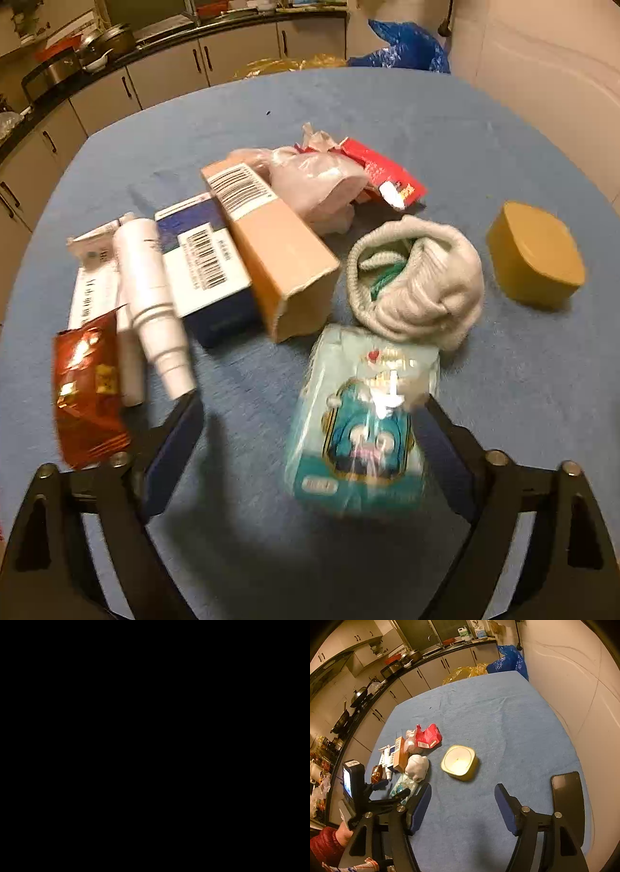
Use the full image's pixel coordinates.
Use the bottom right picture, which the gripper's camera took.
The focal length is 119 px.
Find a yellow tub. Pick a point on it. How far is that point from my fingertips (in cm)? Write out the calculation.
Where the fingertips would meet: pixel (463, 786), depth ~ 12.9 cm
Yellow tub: pixel (459, 762), depth ~ 23.5 cm
Ahead = object depth - fingertip depth = 23.5 - 12.9 = 10.6 cm
Right of the fingertips ~ -0.6 cm
Down from the fingertips ~ -1.9 cm
Total distance = sqrt(ahead**2 + right**2 + down**2) = sqrt(10.6**2 + (-0.6)**2 + (-1.9)**2) = 10.8 cm
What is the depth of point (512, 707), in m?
0.312
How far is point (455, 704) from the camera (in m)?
0.399
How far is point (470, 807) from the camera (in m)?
0.210
